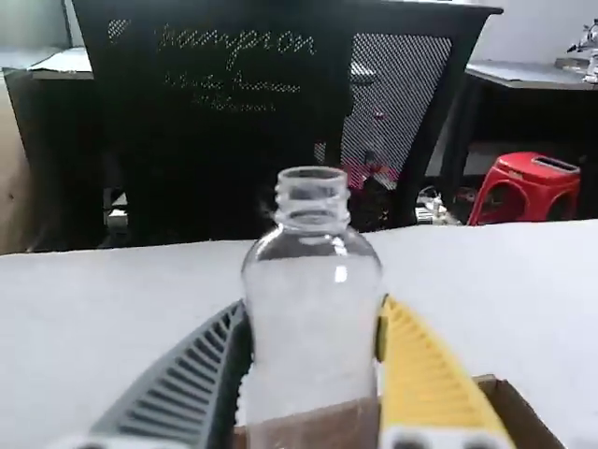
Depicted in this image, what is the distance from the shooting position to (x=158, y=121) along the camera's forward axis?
0.515 meters

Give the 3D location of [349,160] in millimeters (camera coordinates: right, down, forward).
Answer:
(72, -93, 595)

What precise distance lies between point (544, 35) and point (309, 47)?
5.919 ft

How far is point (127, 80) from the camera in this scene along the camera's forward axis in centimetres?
48.1

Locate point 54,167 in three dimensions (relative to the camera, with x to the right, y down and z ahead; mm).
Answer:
(-846, -202, 1469)

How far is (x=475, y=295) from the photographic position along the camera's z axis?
359mm

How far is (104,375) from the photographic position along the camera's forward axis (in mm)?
266

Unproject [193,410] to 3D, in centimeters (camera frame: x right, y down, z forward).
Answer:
(-2.1, 3.6, 8.3)

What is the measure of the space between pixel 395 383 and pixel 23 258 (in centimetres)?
38.8

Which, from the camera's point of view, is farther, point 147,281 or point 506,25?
point 506,25

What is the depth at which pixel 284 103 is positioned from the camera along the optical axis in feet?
1.722

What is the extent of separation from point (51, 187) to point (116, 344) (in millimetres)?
1365

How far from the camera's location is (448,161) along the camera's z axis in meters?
2.091

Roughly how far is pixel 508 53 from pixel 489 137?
361 mm

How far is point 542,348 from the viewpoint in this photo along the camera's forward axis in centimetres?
30.7

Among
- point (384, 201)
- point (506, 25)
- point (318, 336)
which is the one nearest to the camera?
point (318, 336)

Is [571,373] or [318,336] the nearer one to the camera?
[318,336]

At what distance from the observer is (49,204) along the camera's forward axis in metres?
1.403

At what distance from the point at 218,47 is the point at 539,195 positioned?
1.375 m

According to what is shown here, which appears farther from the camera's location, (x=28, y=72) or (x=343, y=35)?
(x=28, y=72)

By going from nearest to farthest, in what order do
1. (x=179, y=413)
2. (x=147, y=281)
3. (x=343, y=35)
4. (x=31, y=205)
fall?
(x=179, y=413) → (x=147, y=281) → (x=343, y=35) → (x=31, y=205)

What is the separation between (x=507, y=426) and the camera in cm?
21.2
